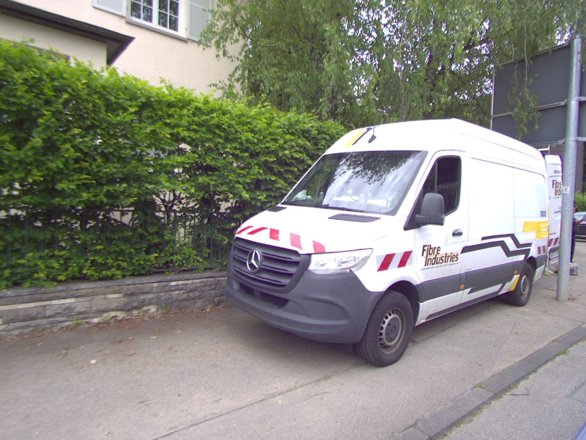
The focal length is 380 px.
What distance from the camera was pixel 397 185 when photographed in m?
3.56

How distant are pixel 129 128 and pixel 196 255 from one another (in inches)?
82.4

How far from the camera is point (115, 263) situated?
15.0ft

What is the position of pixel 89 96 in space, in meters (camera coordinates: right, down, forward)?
(-2.03, -1.19, 3.86)

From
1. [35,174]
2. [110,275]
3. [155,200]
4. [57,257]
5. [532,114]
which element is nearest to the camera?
[35,174]

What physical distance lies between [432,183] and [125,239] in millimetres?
3630

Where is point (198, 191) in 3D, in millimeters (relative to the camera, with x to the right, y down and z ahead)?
(-1190, -346, 4887)

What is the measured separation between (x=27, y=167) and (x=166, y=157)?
133cm

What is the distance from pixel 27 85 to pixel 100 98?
65cm

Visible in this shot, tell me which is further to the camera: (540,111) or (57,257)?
(540,111)

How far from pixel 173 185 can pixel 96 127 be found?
95cm

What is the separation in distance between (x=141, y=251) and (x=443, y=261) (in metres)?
3.57

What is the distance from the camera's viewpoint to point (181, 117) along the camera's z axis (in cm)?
458

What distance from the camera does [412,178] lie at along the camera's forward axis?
3.68 meters

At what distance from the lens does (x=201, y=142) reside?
478 centimetres

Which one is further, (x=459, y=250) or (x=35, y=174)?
(x=459, y=250)

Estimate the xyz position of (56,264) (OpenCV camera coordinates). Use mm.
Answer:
(-2505, 451, 4140)

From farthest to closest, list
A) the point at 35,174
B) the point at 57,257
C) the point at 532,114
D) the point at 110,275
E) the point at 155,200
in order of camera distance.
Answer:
1. the point at 532,114
2. the point at 155,200
3. the point at 110,275
4. the point at 57,257
5. the point at 35,174

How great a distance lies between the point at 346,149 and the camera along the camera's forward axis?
479 centimetres

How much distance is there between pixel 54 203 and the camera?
156 inches

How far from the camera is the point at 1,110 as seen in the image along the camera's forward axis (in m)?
3.75

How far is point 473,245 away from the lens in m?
4.58

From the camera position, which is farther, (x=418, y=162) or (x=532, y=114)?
(x=532, y=114)
